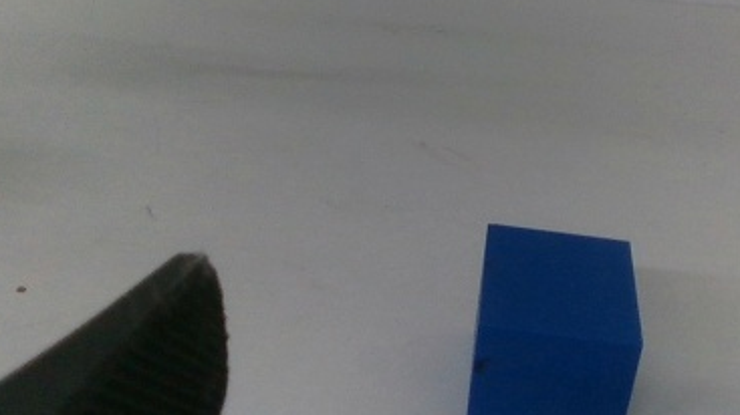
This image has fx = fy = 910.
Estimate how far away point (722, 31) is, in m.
0.610
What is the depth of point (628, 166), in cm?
44.5
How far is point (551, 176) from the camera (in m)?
0.430
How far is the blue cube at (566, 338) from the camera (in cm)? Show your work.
Real size ≈ 4.8 cm
Edge pixels: (475, 328), (642, 347)
Size in the image = √((642 − 475)² + (347 − 328)²) = 168 px
Depth = focal length × real size ÷ size in the image = 910 × 4.8 ÷ 168 = 26.0 cm
